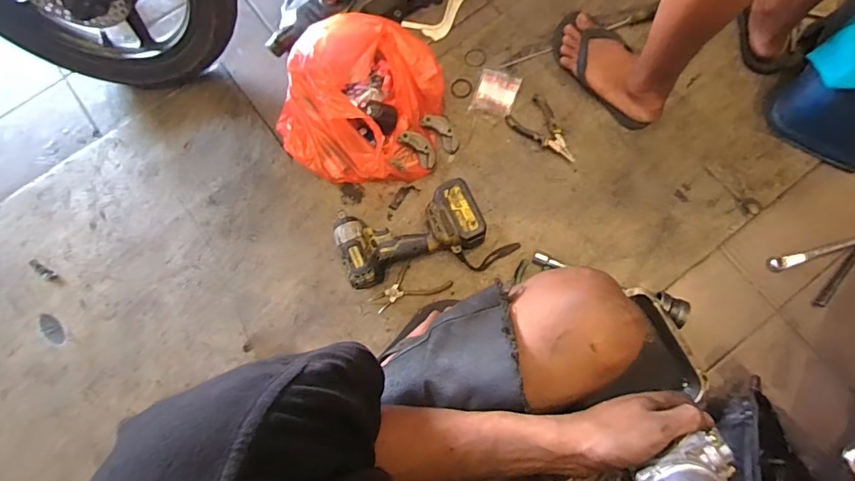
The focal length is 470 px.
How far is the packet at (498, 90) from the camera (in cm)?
93.1
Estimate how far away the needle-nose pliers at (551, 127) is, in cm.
91.1
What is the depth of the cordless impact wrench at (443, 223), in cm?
83.9
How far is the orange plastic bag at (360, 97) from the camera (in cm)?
89.6
